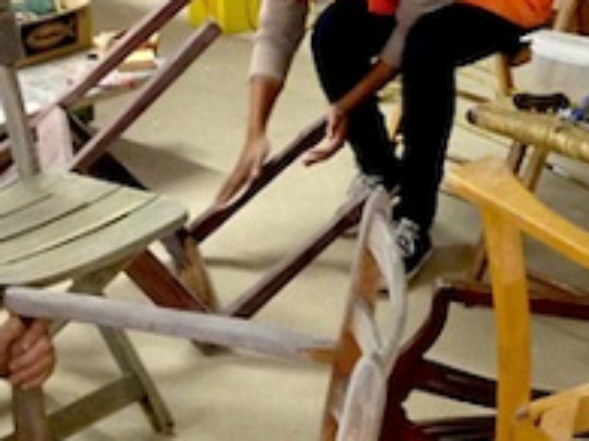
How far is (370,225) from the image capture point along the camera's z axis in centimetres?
160

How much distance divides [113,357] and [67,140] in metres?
0.45

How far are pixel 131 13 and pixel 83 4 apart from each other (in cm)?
86

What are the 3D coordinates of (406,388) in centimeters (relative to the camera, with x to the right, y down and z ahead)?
(17, 26, 225)

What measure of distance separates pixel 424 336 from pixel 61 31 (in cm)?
204

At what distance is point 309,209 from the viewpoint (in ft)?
11.5

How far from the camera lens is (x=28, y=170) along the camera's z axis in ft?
8.64

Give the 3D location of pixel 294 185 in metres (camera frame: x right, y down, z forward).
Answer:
(0.00, -0.09, 3.64)

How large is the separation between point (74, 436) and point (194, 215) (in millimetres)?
897

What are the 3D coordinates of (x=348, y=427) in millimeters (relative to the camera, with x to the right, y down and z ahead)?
(48, 182, 1301)

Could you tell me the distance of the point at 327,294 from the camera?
3124 millimetres

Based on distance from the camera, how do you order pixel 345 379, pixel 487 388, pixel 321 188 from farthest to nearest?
pixel 321 188
pixel 487 388
pixel 345 379

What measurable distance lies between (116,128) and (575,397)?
4.20 ft

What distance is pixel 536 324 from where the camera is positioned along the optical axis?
3036mm

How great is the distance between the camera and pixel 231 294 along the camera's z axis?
312 centimetres

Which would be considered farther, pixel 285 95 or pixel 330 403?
pixel 285 95

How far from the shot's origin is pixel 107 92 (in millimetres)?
3595

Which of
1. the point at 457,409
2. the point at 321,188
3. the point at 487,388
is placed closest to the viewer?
the point at 487,388

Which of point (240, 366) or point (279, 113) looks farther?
point (279, 113)

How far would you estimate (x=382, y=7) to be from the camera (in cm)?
304

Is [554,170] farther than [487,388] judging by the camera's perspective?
Yes

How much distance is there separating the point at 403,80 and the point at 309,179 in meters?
0.72

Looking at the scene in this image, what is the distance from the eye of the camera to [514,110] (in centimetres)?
296
